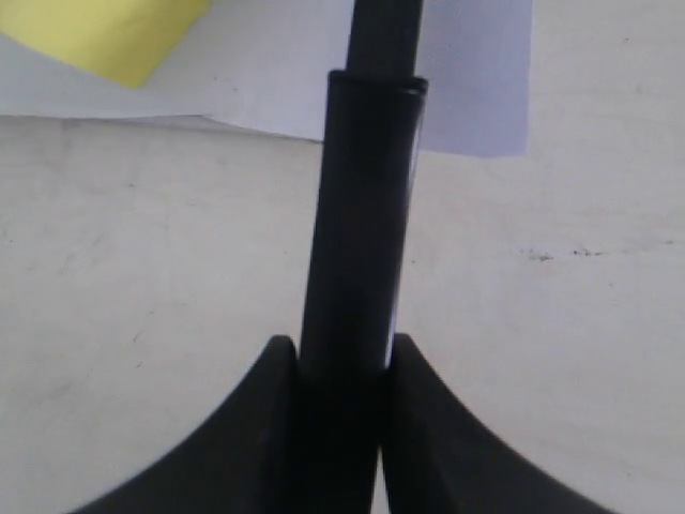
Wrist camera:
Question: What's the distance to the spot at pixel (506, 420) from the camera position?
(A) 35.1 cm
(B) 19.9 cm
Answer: B

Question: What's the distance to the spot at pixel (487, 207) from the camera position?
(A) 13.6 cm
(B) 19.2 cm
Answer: B

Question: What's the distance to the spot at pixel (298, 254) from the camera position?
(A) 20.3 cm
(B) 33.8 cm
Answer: A

